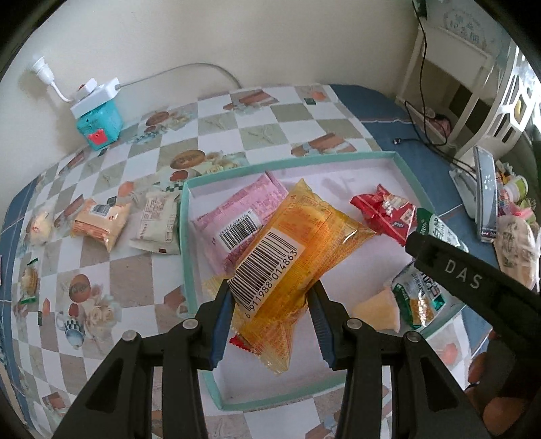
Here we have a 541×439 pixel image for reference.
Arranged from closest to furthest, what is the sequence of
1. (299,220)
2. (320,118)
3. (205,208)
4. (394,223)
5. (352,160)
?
(299,220)
(394,223)
(205,208)
(352,160)
(320,118)

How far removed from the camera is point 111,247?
0.659 feet

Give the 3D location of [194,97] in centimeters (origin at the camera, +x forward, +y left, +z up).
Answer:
(35.6, 16.1, 28.9)

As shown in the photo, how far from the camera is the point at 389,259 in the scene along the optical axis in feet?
0.678

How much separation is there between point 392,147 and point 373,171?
9.6cm

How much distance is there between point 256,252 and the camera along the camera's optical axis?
0.110 metres

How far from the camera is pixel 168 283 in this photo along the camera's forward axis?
0.195m

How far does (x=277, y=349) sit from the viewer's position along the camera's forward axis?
4.17 inches

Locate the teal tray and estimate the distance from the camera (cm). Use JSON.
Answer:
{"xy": [184, 257], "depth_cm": 17.9}

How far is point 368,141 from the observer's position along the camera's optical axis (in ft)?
0.972

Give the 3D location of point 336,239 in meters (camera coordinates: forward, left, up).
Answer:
(0.114, -0.038, -0.004)

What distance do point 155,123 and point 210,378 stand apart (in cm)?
42.8

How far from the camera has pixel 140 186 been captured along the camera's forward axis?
0.828ft

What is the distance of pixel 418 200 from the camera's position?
0.755 ft

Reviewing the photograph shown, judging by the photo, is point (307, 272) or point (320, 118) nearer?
point (307, 272)

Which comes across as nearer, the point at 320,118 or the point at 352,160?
the point at 352,160

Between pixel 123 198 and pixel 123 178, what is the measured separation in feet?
0.147

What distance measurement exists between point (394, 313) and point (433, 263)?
0.267ft
